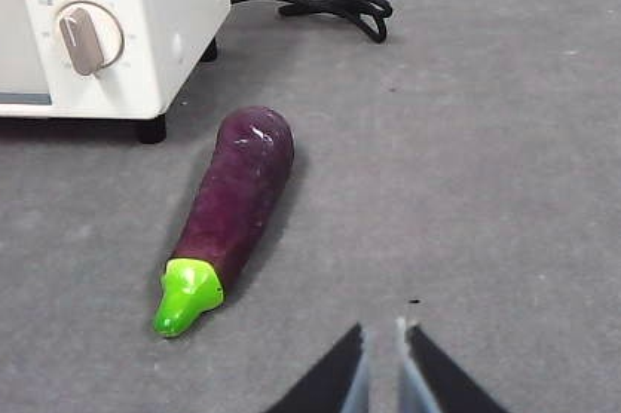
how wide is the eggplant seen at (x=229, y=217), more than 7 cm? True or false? false
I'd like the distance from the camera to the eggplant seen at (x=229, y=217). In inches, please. 12.4 in
